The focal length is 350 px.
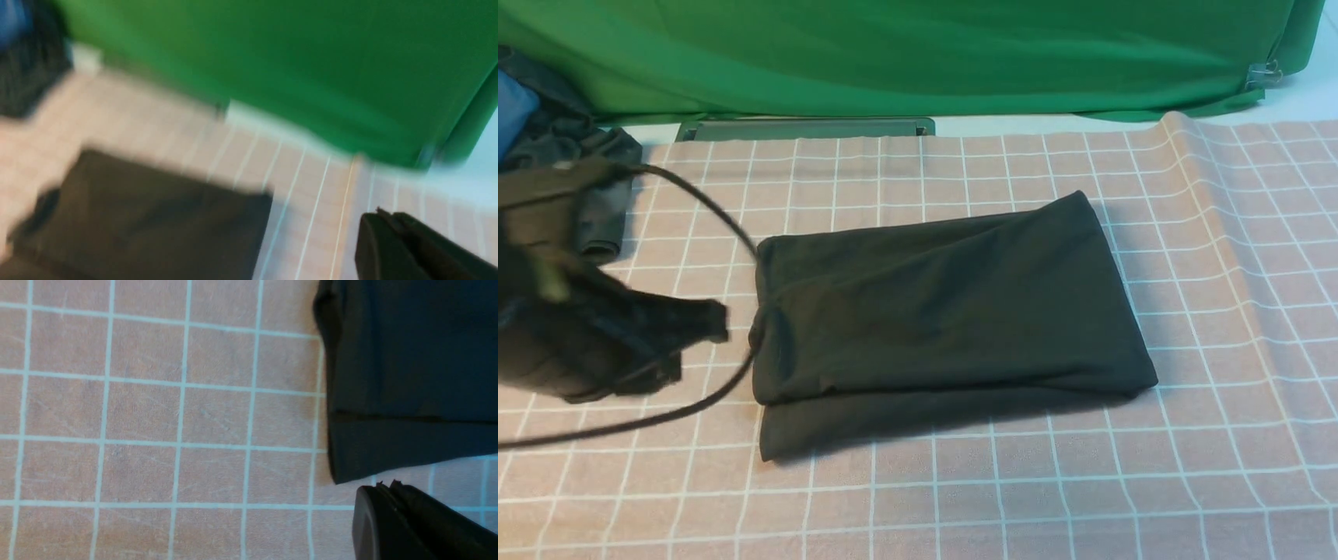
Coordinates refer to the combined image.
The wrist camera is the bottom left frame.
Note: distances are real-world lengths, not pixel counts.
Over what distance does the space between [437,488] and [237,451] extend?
159 mm

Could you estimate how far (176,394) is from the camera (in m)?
0.24

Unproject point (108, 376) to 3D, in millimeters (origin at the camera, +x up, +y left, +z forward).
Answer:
(31, 92, 228)

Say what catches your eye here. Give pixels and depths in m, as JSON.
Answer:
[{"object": "shirt", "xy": [409, 377], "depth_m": 0.247}]

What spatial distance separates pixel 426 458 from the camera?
0.26 m

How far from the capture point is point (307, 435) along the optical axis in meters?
0.25

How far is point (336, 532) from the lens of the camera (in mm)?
258

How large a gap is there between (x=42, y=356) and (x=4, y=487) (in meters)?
0.08

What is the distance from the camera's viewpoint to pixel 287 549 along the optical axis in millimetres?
251

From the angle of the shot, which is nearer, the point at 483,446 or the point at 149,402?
the point at 149,402

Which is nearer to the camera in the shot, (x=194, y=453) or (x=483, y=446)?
(x=194, y=453)

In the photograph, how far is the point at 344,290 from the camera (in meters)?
0.25

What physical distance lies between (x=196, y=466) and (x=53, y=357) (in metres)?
0.11

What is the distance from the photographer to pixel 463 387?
0.836 ft

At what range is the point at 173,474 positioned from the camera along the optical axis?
237mm

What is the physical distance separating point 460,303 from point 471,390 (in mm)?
63

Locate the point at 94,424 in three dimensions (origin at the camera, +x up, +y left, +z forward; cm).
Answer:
(0.0, 10.0, 22.6)
